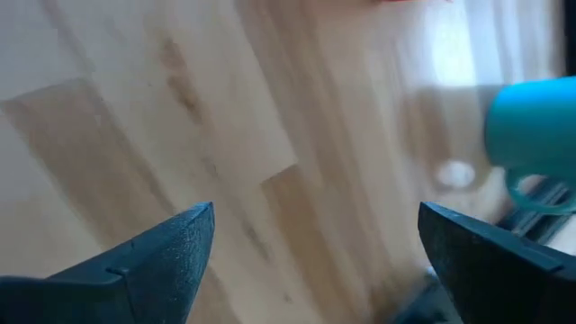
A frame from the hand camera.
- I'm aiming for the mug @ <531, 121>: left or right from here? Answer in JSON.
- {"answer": "right"}
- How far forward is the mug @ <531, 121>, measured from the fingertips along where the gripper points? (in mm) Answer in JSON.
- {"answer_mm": 178}
